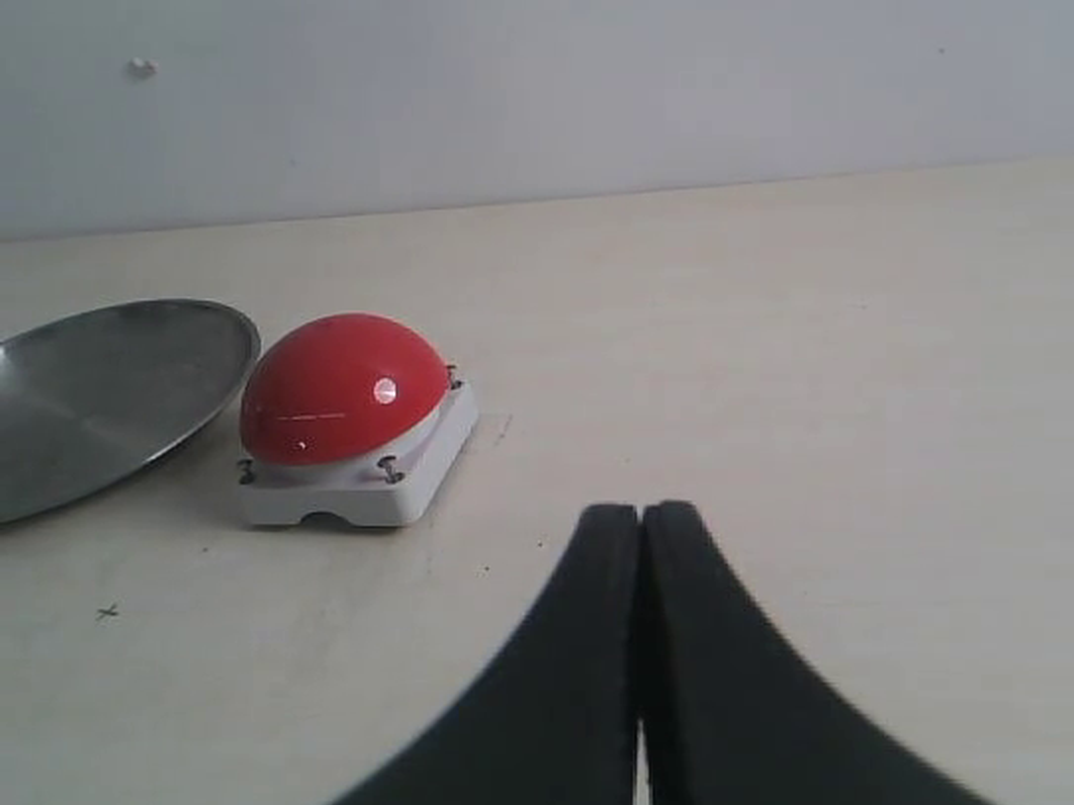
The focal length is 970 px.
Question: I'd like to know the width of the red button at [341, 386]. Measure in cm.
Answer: 10.3 cm

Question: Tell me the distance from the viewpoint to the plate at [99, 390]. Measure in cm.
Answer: 55.8 cm

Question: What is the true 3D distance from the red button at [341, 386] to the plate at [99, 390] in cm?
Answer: 23.0 cm

